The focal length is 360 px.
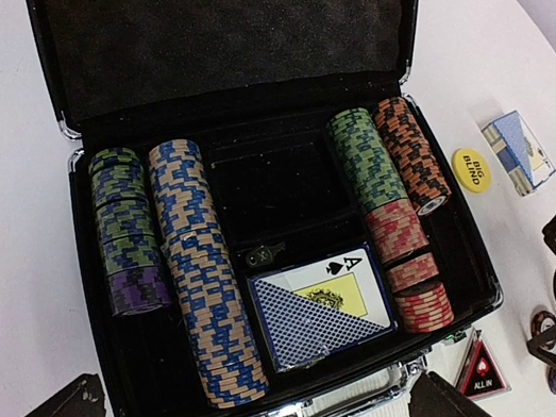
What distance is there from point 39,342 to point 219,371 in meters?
0.142

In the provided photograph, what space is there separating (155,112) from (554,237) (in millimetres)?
332

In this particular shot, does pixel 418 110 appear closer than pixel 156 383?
No

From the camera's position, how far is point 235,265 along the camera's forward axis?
0.791ft

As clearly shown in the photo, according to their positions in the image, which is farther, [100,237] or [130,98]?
[130,98]

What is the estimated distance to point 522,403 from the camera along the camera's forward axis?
259 millimetres

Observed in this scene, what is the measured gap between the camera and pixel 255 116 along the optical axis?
0.883 feet

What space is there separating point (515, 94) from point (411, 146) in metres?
0.284

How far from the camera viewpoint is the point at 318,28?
26.7 centimetres

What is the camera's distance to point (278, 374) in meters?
0.213

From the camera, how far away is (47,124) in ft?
0.903

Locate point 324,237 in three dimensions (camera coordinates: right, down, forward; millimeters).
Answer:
(35, 22, 269)

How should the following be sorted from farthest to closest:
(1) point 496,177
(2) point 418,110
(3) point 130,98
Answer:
(1) point 496,177 > (2) point 418,110 > (3) point 130,98

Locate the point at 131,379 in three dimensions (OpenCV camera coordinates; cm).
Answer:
(-9.1, 10.7, 19.6)

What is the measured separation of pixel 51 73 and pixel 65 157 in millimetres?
85

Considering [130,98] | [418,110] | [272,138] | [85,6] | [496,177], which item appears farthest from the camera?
[496,177]

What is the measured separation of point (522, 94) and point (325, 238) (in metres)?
0.396

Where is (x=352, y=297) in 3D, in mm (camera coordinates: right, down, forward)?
(52, 61, 242)

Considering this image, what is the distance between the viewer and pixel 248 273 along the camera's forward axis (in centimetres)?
23.9

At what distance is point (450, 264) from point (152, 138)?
25.3 centimetres

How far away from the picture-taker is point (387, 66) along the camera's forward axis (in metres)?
0.308

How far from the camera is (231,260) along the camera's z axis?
238 millimetres

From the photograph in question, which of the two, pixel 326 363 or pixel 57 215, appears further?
pixel 57 215
